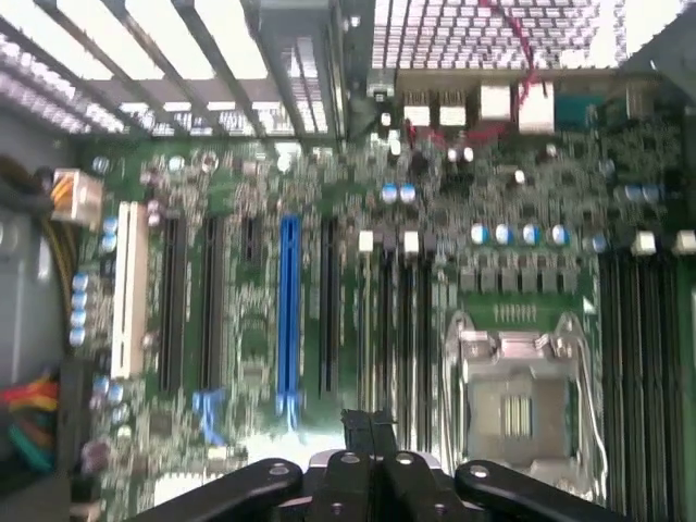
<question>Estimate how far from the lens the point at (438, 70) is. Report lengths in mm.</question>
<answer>194 millimeters.</answer>
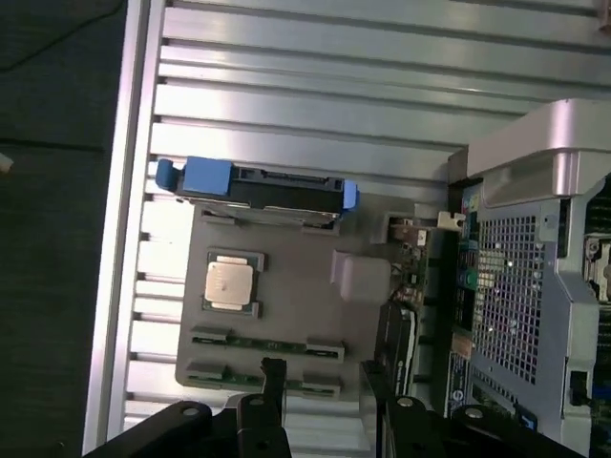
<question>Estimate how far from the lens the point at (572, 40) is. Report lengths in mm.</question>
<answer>393 millimeters.</answer>
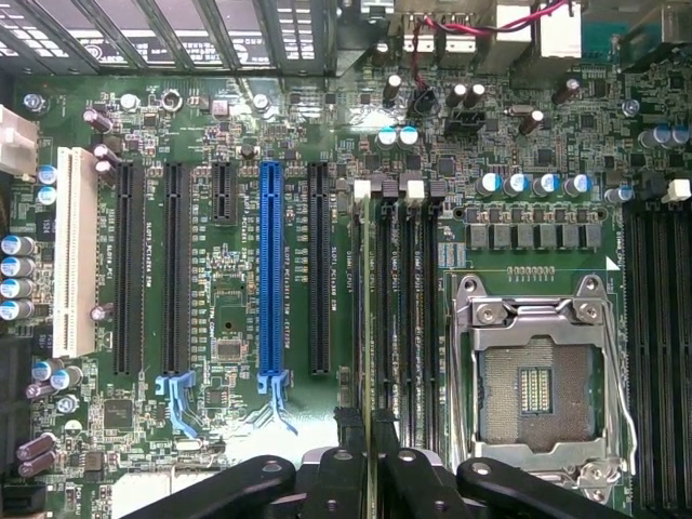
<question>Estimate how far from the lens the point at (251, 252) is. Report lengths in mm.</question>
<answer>189 millimeters.</answer>
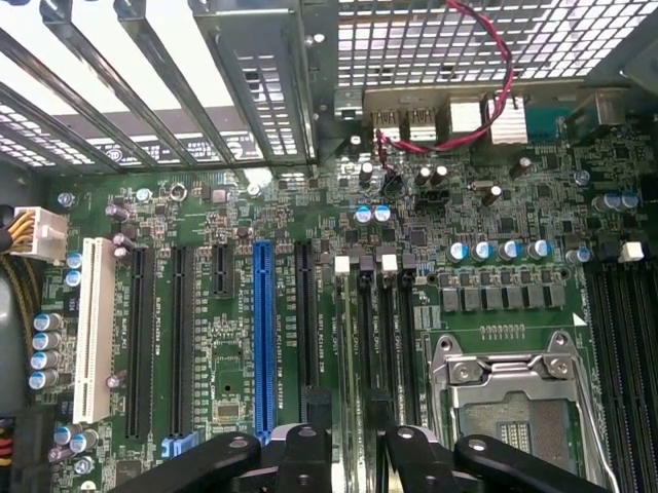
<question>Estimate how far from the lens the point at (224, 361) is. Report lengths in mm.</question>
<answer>199 millimeters.</answer>
